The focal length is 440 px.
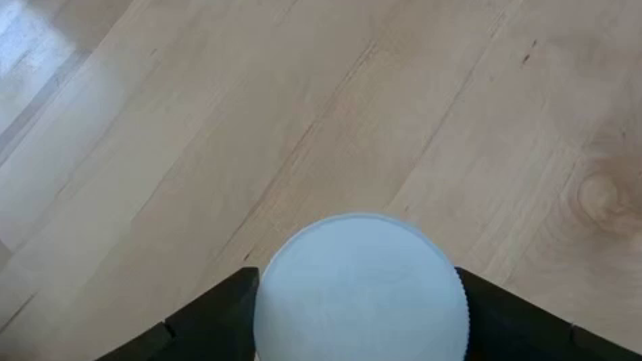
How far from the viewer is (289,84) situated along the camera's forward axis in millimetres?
191

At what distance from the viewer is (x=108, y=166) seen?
19.7 cm

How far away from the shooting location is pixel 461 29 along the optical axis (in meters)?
0.182

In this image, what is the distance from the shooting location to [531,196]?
0.151 meters

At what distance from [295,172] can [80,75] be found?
0.446ft

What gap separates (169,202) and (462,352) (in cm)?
13.7

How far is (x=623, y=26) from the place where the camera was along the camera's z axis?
0.168 m

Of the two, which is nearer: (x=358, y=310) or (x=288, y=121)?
(x=358, y=310)

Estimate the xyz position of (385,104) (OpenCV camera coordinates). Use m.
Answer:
(0.025, -0.030, 0.177)

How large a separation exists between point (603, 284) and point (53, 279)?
8.20 inches

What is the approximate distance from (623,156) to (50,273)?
0.226 meters

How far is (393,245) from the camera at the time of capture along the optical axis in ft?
0.299

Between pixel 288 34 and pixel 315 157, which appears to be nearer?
pixel 315 157

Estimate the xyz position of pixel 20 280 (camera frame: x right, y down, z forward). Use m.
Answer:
(-0.134, 0.045, 0.185)

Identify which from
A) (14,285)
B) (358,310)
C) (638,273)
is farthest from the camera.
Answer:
(14,285)

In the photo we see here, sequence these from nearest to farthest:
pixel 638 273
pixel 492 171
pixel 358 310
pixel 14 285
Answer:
1. pixel 358 310
2. pixel 638 273
3. pixel 492 171
4. pixel 14 285

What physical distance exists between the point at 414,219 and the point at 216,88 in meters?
0.107

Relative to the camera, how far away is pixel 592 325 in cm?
13.3

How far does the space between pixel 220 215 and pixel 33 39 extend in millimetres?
171

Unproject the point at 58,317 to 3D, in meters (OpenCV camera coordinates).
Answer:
(-0.110, 0.057, 0.173)

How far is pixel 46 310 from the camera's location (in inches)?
6.92

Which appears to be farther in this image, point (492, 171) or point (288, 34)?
point (288, 34)

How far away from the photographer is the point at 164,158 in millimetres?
192
